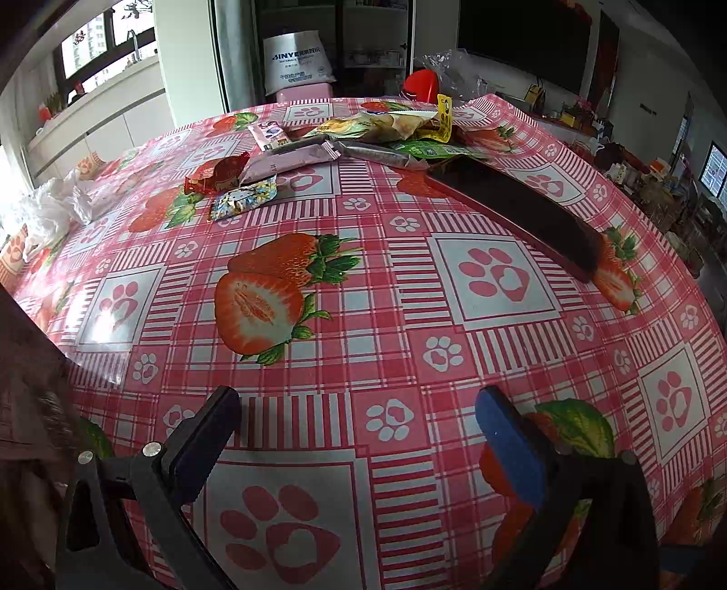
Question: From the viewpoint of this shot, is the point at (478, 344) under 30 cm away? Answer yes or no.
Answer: yes

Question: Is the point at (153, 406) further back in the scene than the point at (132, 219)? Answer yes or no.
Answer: no

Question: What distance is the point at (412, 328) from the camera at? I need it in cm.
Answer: 12.6

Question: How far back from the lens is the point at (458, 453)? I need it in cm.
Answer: 9.3

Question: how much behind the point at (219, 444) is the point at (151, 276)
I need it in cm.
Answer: 6.6

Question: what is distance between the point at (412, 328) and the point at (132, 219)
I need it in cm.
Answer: 26.7

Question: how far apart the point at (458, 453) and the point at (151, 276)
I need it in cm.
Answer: 20.0

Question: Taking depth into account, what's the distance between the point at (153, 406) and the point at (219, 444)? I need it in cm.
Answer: 5.1

